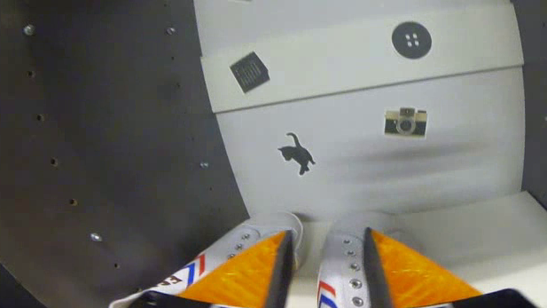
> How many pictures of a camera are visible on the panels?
There is one picture of a camera.
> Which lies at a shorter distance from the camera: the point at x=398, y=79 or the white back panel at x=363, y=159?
The point at x=398, y=79
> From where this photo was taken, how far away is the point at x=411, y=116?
Roughly 9.5 inches
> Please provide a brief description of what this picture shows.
The picture shows white panels bearing small decorative pictures beside a dark panel with holes, with orange and black gripper fingers in the foreground.
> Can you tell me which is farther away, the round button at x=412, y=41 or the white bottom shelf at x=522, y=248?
The round button
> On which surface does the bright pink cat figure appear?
The cat is dark, on a white panel.
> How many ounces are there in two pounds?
There are 32 ounces in two pounds.
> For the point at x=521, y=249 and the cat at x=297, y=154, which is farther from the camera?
The cat at x=297, y=154
